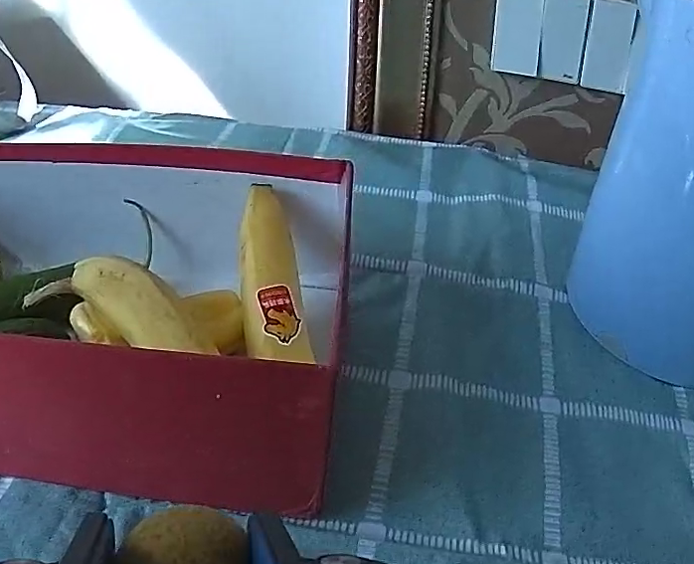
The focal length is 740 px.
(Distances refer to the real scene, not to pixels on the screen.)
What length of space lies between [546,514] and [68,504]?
0.767 feet

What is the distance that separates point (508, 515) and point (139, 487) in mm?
178

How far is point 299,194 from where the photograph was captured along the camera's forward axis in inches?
17.03

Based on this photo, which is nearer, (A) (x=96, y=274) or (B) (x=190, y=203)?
(A) (x=96, y=274)

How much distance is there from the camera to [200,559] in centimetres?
12.4

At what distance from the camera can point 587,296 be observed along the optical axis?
1.523ft

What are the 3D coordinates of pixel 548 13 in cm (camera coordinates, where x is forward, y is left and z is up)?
(63.7, -19.3, 24.4)

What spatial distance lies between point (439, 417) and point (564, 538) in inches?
3.79

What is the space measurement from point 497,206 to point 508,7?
207 millimetres

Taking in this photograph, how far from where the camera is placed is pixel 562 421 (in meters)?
0.400

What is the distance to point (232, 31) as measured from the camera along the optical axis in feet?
2.568

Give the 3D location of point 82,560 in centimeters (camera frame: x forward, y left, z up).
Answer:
(9.9, 3.8, -4.1)

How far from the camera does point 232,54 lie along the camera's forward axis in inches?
31.48

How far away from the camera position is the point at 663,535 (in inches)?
13.40

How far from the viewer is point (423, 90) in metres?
0.699

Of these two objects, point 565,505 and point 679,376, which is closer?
point 565,505

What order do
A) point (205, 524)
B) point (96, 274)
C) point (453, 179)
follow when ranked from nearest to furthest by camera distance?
point (205, 524)
point (96, 274)
point (453, 179)
